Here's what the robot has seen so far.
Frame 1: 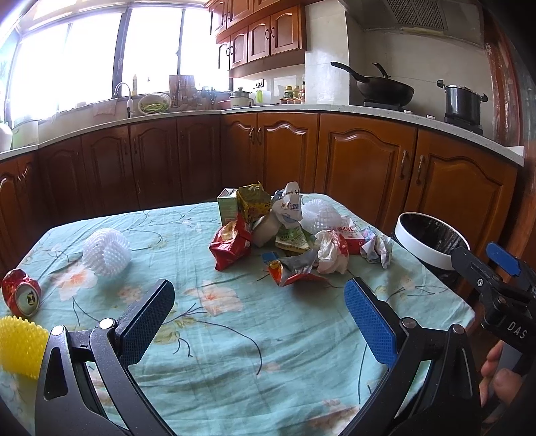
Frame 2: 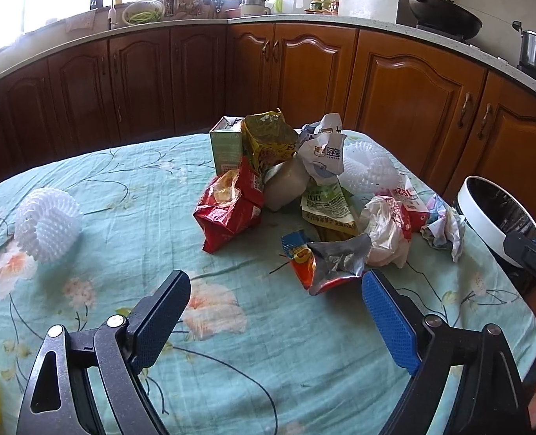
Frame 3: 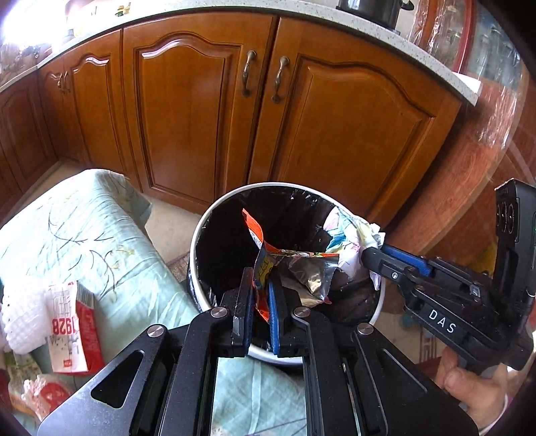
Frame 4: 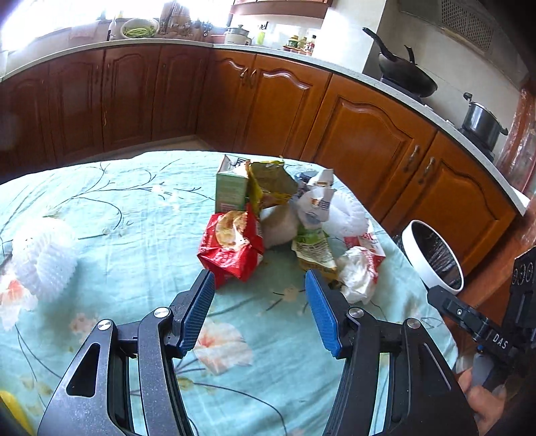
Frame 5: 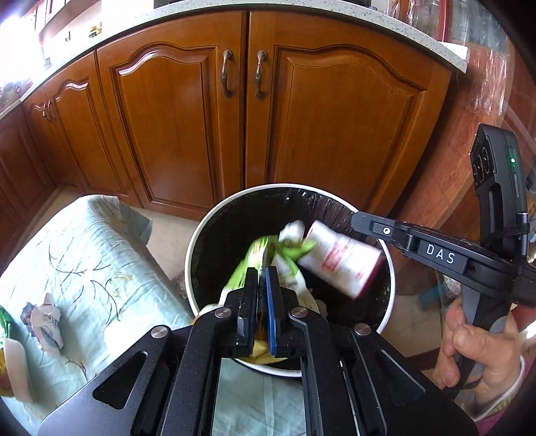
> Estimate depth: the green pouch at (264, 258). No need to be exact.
Around 134 mm.
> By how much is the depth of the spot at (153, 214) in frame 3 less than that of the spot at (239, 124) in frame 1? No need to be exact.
524 mm.
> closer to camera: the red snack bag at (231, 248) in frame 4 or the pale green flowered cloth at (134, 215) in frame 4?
The red snack bag.
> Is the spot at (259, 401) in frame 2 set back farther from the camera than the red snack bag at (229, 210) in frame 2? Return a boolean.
False
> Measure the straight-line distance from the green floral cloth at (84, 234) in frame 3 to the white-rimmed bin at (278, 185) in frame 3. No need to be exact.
Around 247 mm.
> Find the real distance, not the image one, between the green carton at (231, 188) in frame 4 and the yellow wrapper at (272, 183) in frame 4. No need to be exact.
Around 42 mm.
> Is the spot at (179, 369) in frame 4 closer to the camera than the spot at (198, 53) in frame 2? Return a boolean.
True
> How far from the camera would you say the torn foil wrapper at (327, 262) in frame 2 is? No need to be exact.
Around 165 mm.
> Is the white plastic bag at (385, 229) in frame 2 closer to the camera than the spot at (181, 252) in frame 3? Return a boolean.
True
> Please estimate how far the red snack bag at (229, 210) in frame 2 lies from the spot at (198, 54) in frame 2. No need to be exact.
Around 1362 mm.
